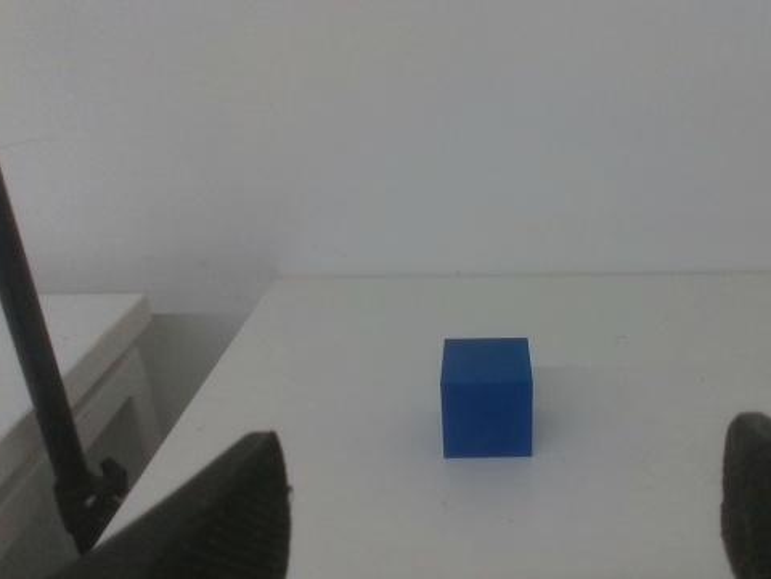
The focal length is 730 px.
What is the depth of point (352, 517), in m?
0.382
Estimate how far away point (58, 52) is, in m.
0.578
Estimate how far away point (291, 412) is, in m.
0.471
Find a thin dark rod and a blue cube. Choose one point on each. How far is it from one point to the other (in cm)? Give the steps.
Thin dark rod: pixel (32, 322), depth ~ 42.8 cm
Blue cube: pixel (487, 396), depth ~ 40.2 cm
Offset across the image ~ 26.9 cm
Depth offset = 42.8 - 40.2 = 2.6 cm
Straight-line distance = sqrt(offset across the image**2 + depth offset**2) = sqrt(26.9**2 + 2.6**2) = 27.0 cm
